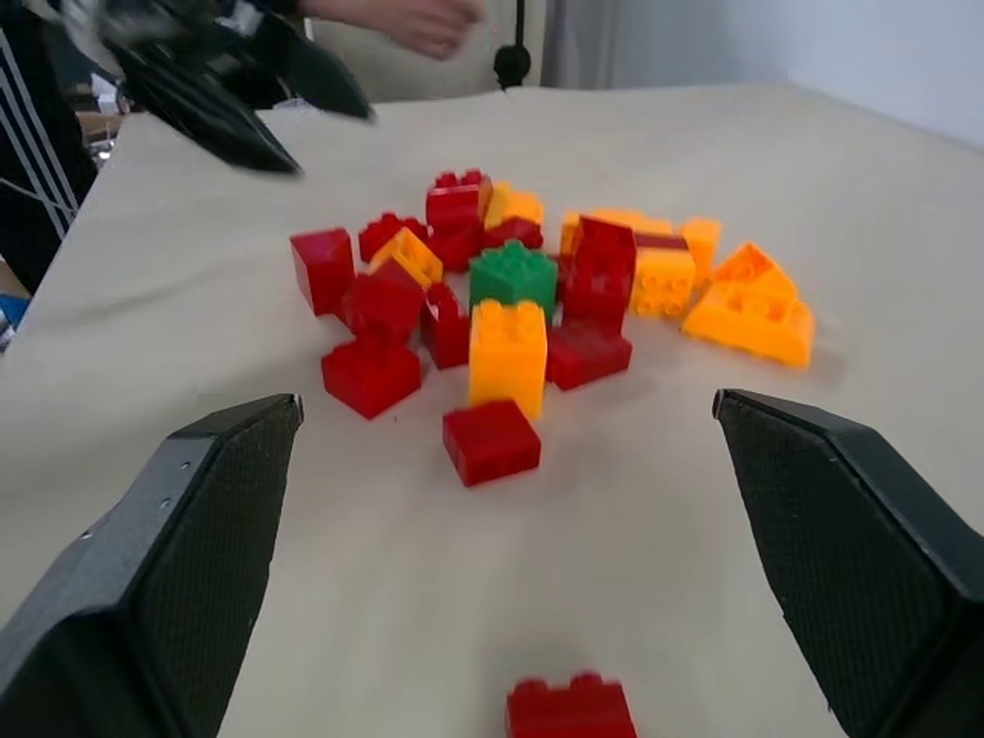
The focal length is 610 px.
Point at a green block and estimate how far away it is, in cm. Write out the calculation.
Position in the image: (514, 279)
Edge pixels: (468, 270), (556, 286)
Size in the image = √((556 - 468)² + (286 - 270)²) = 89 px
Real size ≈ 4.4 cm
Distance from the camera = focal length × real size / size in the image = 610 × 4.4 / 89 = 30.2 cm
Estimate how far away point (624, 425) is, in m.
0.263
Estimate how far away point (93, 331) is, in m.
0.319
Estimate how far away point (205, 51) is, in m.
0.263
